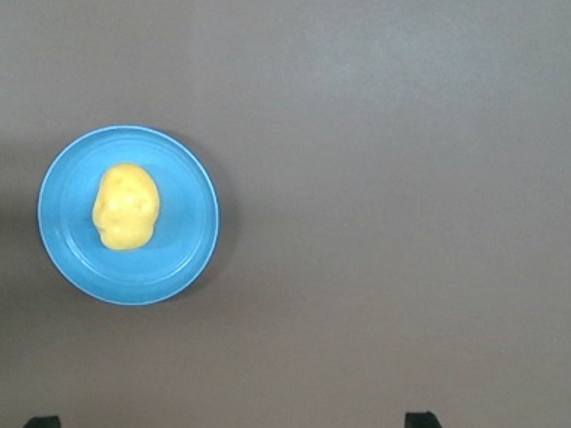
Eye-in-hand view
### What distance is the potato at (125,210) from the camera at (centimetres)?
Around 58.9 centimetres

### How far from the potato at (125,210) is the surface at (83,280) (centimetres)?
Around 11.1 centimetres

### For this image, determine the depth of the surface at (379,406). Answer in centimetres.
Around 67.8 centimetres

### Estimate how far from the lens the surface at (298,201) is. Answer in centimetres.
Around 64.3 centimetres

### Now find how far the surface at (565,45) is from the surface at (307,215). Answer in centimetres.
Around 32.8 centimetres

### Tell me the distance between the camera and the surface at (379,72). Answer in centimetres.
Around 62.2 centimetres

